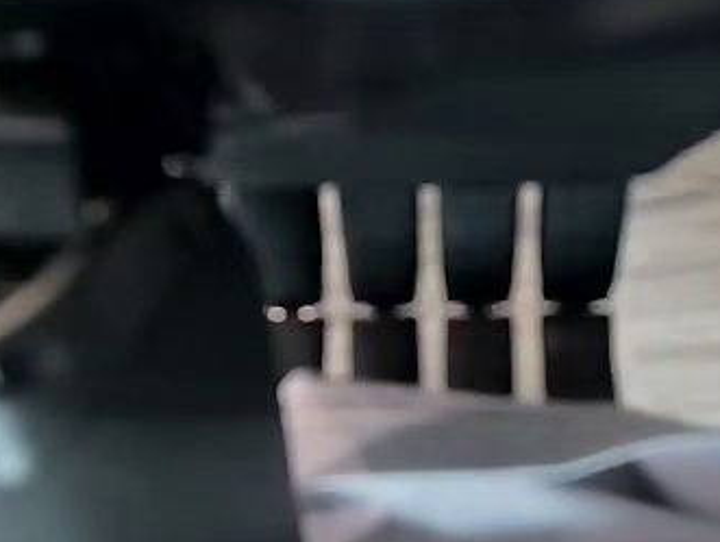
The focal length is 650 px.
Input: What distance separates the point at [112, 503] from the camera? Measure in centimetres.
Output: approx. 7.1 cm
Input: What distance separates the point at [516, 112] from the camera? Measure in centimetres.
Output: approx. 6.9 cm
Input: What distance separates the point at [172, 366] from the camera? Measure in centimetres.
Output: approx. 7.3 cm
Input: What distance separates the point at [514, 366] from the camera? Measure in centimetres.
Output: approx. 14.1 cm
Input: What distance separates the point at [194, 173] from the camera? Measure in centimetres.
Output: approx. 7.7 cm
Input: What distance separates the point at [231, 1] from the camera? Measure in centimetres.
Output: approx. 5.8 cm
